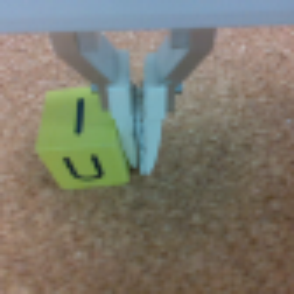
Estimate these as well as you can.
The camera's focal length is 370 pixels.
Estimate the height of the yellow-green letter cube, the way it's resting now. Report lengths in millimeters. 26 mm
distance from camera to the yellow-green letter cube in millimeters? 167 mm
